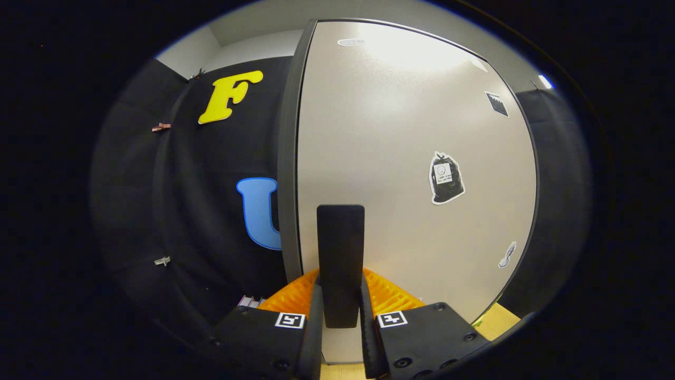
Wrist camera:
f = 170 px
**Question:** Give me the depth of pixel (255, 160). Answer in millimetres.
**Answer:** About 539 millimeters.

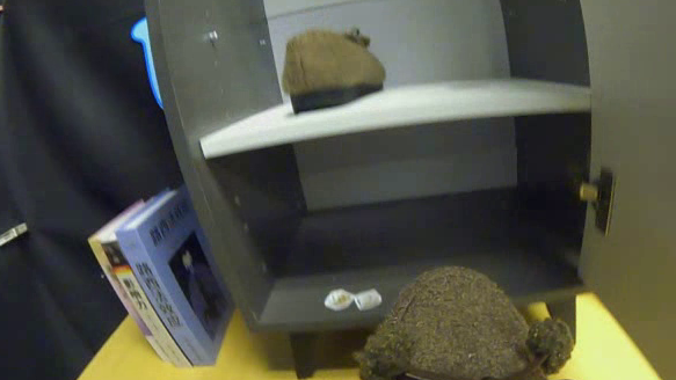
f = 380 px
**Question:** Give me the depth of the shoe cabinet at (194, 92). Answer in millimetres.
**Answer:** About 297 millimeters.

